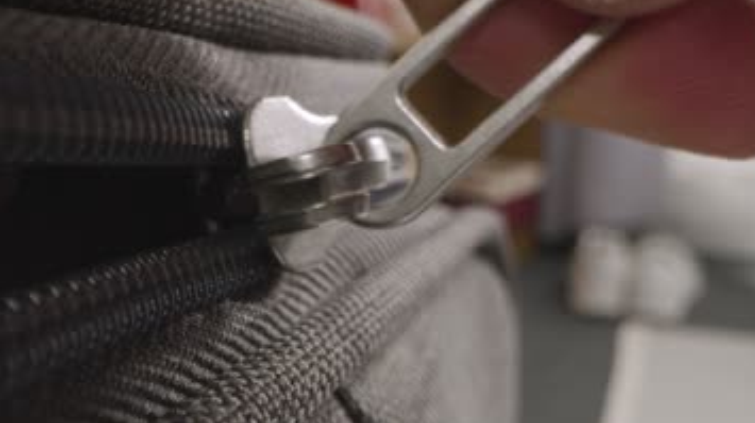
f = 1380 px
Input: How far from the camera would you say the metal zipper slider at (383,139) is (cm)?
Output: It's 9.6 centimeters away.
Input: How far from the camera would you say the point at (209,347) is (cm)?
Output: It's 8.6 centimeters away.
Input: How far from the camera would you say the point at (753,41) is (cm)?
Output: It's 10.2 centimeters away.
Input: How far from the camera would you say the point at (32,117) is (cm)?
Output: It's 7.1 centimeters away.
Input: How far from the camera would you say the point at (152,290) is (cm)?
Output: It's 8.0 centimeters away.
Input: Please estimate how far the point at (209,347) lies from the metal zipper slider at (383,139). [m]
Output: Straight line: 0.020 meters.
